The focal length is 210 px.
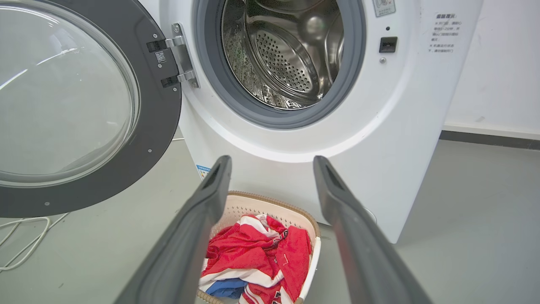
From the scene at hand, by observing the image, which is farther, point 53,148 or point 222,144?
point 222,144

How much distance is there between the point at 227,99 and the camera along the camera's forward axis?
1.662 feet

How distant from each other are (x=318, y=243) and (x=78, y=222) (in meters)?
0.896

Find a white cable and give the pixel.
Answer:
(39,240)

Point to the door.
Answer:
[162,106]

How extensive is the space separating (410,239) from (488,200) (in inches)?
12.21

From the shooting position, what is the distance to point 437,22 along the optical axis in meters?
0.255

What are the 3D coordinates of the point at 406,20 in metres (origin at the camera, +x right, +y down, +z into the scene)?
(0.190, -0.176, 0.279)

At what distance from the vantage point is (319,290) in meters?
0.477

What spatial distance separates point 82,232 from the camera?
0.716 meters

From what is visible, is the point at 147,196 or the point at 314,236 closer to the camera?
the point at 314,236

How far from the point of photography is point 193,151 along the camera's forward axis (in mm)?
653

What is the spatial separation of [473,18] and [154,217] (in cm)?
91.2

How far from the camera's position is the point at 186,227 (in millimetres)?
70

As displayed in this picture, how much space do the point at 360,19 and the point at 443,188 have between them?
65.5 cm

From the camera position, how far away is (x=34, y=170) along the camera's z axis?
0.392 m

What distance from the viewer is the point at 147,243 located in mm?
643

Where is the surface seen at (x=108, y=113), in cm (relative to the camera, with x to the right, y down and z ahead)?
(-32.4, -7.0, 41.3)

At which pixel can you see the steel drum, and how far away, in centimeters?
(287,55), 75.5 centimeters
